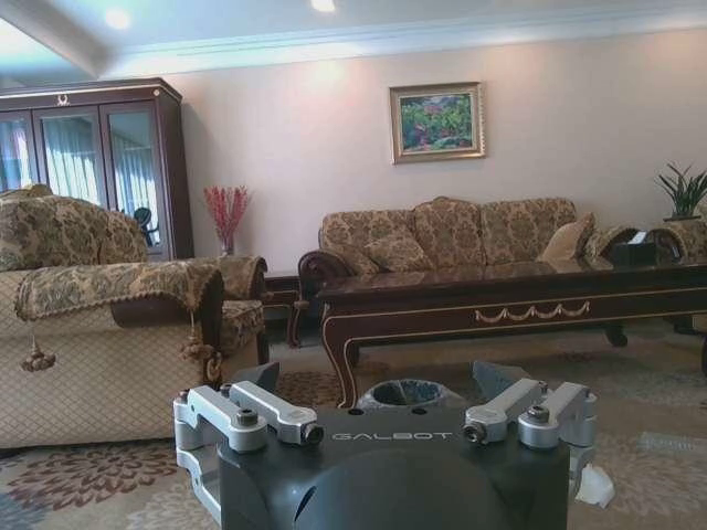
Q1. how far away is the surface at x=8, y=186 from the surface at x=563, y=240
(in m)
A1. They're about 4.21 m apart.

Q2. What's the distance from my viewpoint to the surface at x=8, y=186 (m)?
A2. Around 3.33 m.

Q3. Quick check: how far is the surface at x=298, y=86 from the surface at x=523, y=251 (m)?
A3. They're about 2.33 m apart.

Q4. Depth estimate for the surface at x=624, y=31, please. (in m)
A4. 3.70 m, roughly.

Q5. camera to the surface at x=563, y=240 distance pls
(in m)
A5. About 3.14 m from the camera.

